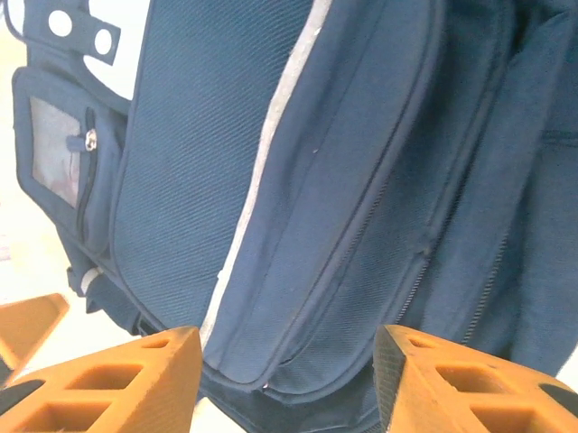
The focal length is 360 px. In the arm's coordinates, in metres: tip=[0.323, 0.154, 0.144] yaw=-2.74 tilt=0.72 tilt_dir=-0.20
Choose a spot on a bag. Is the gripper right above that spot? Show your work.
Bag: at (320, 171)
Going straight down, the gripper lands at: (387, 283)
Offset right in the picture ≈ -0.024 m
Offset up in the picture ≈ 0.046 m
Picture right, in the arm's axes = (cos(yaw), sin(yaw)) = (cos(-2.74), sin(-2.74)) = (-0.920, -0.391)
Picture up, in the arm's axes = (-sin(yaw), cos(yaw)) = (0.391, -0.920)
Move = offset right × picture right + offset up × picture up = -0.024 × (-0.920, -0.391) + 0.046 × (0.391, -0.920) = (0.040, -0.033) m
Target = tip + move = (0.323, 0.154) + (0.040, -0.033) = (0.363, 0.121) m
Length of the move = √(0.040² + (-0.033)²) = 0.052 m
Lined up (within 0.02 m)? 0.052 ≥ 0.02, so no
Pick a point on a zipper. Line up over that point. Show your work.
Zipper: at (91, 137)
Going straight down, the gripper lands at: (387, 283)
Offset right in the picture ≈ -0.226 m
Offset up in the picture ≈ 0.077 m
Picture right, in the arm's axes = (cos(yaw), sin(yaw)) = (cos(-2.74), sin(-2.74)) = (-0.920, -0.391)
Picture up, in the arm's axes = (-sin(yaw), cos(yaw)) = (0.391, -0.920)
Move = offset right × picture right + offset up × picture up = -0.226 × (-0.920, -0.391) + 0.077 × (0.391, -0.920) = (0.238, 0.018) m
Target = tip + move = (0.323, 0.154) + (0.238, 0.018) = (0.561, 0.172) m
Length of the move = √(0.238² + 0.018²) = 0.239 m
Lined up before moving (within 0.02 m)? 0.239 ≥ 0.02, so no
